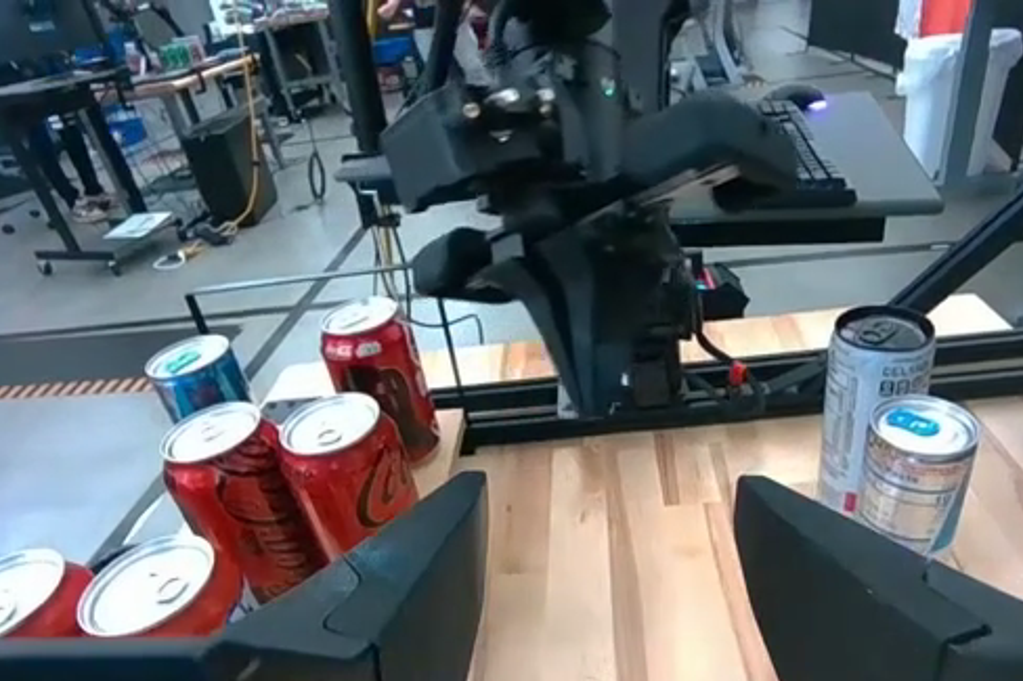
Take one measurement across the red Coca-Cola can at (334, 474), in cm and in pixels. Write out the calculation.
Physical span: about 6.1 cm
Endpoints: (295, 496), (398, 439)
Span in the image = sqrt((398 - 295)^2 + (496 - 439)^2) = 118 px
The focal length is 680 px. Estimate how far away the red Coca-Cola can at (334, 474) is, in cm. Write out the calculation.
Distance = focal length * physical span / span in the image = 680 * 6.1 / 118 = 35.2 cm
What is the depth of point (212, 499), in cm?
36.2
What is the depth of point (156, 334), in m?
2.986
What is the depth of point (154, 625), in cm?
26.6
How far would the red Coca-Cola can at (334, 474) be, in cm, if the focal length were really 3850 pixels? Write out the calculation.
Distance = focal length * physical span / span in the image = 3850 * 6.1 / 118 = 199.0 cm
